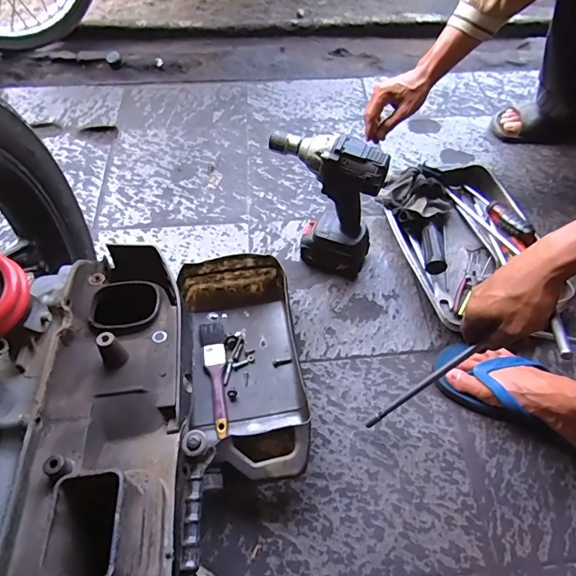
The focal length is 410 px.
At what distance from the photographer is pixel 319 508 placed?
555 millimetres

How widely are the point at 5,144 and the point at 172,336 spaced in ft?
0.87

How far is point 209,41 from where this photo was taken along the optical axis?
1.28 m

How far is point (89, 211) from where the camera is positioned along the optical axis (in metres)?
0.84

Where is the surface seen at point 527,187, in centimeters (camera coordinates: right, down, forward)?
(50.7, -21.2, 85.9)

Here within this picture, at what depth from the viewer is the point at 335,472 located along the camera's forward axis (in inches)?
22.80

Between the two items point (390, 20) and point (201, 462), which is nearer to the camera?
point (201, 462)

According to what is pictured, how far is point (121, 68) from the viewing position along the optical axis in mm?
1176

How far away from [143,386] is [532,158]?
951mm

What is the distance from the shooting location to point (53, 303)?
1.122 feet

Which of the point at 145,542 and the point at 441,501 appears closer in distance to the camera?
the point at 145,542

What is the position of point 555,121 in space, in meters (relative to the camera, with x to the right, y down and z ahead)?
(0.585, -0.364, 0.888)

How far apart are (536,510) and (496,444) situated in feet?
0.30

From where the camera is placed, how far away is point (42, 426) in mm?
287

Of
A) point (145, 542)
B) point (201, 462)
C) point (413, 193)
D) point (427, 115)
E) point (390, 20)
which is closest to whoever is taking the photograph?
point (145, 542)

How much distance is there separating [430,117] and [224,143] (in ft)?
1.64

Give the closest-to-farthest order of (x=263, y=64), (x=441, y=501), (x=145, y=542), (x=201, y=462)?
1. (x=145, y=542)
2. (x=201, y=462)
3. (x=441, y=501)
4. (x=263, y=64)

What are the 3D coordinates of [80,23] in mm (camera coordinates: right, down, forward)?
(-634, -812, 1301)

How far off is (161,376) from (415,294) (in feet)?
1.71

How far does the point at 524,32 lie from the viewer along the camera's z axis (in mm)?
1278

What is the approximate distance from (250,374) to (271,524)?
0.686 feet

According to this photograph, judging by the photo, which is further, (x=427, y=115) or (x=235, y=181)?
(x=427, y=115)

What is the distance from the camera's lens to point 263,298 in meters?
0.74
